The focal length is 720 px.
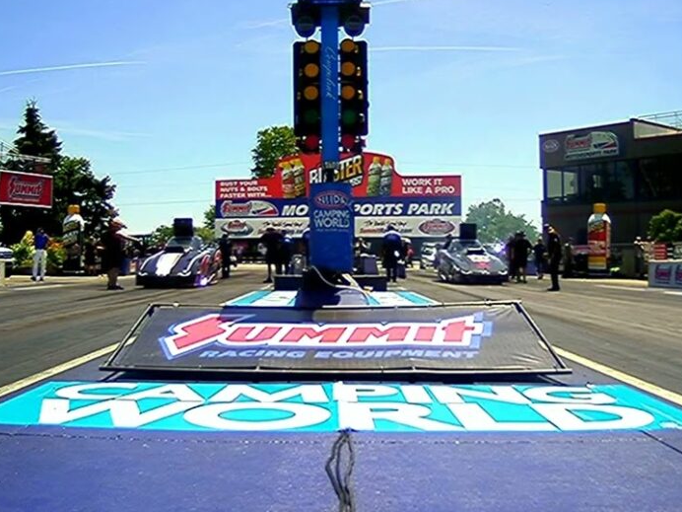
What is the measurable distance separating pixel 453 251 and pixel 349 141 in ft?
56.1

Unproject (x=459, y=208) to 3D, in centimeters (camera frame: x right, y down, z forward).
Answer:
(917, -368, 5527)

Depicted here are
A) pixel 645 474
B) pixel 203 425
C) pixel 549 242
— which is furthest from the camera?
pixel 549 242

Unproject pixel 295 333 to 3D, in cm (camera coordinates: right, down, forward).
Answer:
(-43, 73, 680)

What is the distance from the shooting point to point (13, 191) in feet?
120

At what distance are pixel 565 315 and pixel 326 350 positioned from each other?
7.76 metres

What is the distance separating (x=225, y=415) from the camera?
17.1ft

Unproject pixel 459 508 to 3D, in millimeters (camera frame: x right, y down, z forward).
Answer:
(563, 1194, 3458)

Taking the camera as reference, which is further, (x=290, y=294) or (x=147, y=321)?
(x=290, y=294)

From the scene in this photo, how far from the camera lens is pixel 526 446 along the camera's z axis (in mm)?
4501

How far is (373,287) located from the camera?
45.0 feet

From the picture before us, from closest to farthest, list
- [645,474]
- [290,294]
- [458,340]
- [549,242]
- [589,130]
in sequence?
1. [645,474]
2. [458,340]
3. [290,294]
4. [549,242]
5. [589,130]

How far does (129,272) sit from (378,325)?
28336 mm

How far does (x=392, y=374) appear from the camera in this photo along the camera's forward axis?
6245mm

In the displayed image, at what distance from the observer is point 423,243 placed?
5665 centimetres

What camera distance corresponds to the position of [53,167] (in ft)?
171

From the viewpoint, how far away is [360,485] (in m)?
3.74

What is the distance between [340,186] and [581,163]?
3709cm

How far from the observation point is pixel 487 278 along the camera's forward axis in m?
24.5

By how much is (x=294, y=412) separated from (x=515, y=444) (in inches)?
63.3

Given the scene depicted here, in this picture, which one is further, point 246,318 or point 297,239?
point 297,239

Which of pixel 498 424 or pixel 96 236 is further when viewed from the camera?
pixel 96 236

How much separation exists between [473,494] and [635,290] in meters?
20.2
